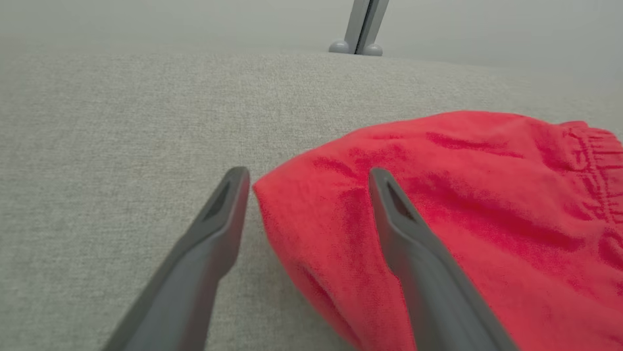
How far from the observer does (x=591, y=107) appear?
0.33 metres

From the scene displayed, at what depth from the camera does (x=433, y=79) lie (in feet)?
1.05

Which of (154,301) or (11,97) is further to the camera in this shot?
(11,97)

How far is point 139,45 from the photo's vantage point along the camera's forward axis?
0.28 meters

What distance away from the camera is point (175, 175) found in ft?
0.59

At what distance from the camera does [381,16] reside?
585 mm

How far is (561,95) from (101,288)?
1.428 ft

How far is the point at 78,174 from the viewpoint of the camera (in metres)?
0.17

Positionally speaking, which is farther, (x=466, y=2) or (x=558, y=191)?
(x=466, y=2)

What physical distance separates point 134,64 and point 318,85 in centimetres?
15.1

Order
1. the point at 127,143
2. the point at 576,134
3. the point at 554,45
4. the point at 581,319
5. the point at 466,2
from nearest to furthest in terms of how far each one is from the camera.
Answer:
the point at 581,319, the point at 576,134, the point at 127,143, the point at 466,2, the point at 554,45

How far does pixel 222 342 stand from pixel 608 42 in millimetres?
963

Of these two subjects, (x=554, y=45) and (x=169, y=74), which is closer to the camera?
(x=169, y=74)

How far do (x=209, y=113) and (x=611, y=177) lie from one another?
0.742ft

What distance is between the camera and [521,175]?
12.8 cm

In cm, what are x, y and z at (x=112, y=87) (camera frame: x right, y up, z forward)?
(-14.4, 6.3, 23.0)

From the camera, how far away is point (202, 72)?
264 mm

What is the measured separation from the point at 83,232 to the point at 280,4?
0.51 metres

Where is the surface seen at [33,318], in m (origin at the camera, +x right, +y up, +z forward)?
(-0.109, -0.056, 0.127)

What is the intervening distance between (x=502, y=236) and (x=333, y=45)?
559mm

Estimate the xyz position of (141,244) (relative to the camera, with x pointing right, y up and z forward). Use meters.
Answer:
(-0.079, -0.032, 0.152)

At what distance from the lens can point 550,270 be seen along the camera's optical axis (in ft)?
0.41

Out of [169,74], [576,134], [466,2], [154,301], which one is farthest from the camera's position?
[466,2]
